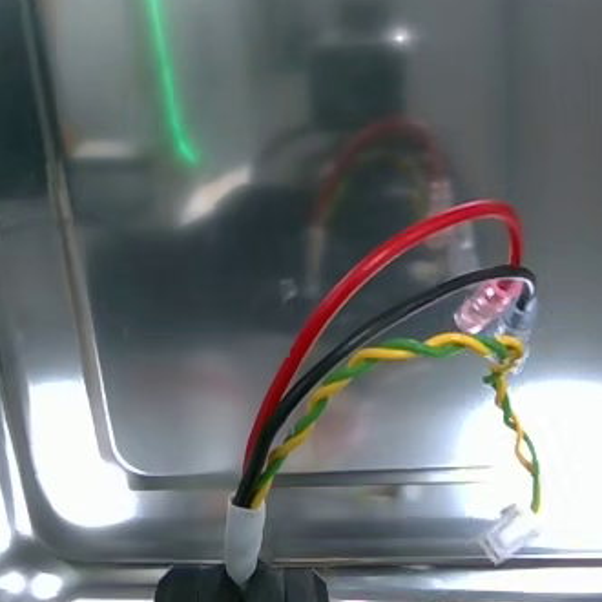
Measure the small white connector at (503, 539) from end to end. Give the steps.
Real size ≈ 1.5 cm
Edge pixels: (488, 555), (529, 513)
Size in pixels = √((529 - 488)² + (555 - 513)²) = 59 px
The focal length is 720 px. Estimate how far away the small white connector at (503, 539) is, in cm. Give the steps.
Depth = focal length · real size / size in pixels = 720 · 1.5 / 59 = 18.3 cm
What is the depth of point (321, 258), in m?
0.17
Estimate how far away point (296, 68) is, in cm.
16.1
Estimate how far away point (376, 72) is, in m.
0.16
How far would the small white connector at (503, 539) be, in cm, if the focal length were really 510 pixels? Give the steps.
Depth = focal length · real size / size in pixels = 510 · 1.5 / 59 = 13.0 cm
